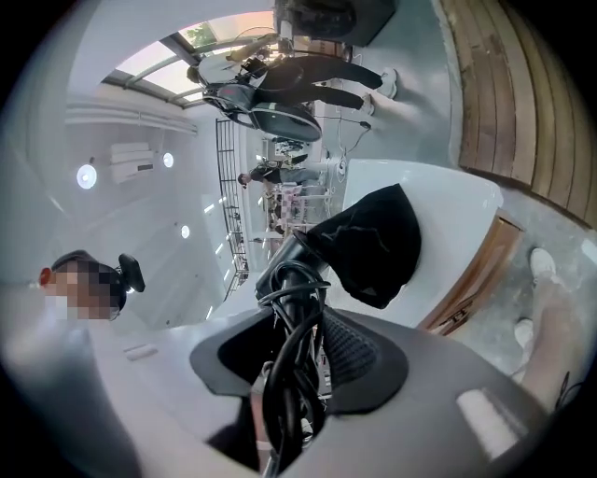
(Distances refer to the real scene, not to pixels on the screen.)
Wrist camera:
<question>Give me the direct distance from the spot at [195, 220] to the spot at [223, 121]. Roughly is fine.</question>
<answer>4.7 m.</answer>
<question>What's the range from the camera to the spot at [385, 248]? Roughly is fine.</question>
<answer>0.2 m.</answer>
<question>How much further from the camera does the spot at [208, 254] appear to be than the spot at [335, 126]? Roughly is fine.</question>
<answer>5.3 m.</answer>
<question>Estimate the camera's range to the spot at [171, 282]. Roughly is fine.</question>
<answer>4.7 m.</answer>
<question>If I'm looking through this camera, how far away is the spot at [223, 121]? Roughly is fine.</question>
<answer>4.5 m.</answer>
<question>For this image, determine the depth of the spot at [195, 220]. Roughly is fine.</question>
<answer>6.0 m.</answer>
<question>How far is the spot at [335, 126] away from the spot at [385, 248]? Roughly is fine.</question>
<answer>2.3 m.</answer>
<question>please estimate depth for the spot at [185, 253]
Roughly is fine.</question>
<answer>5.6 m.</answer>
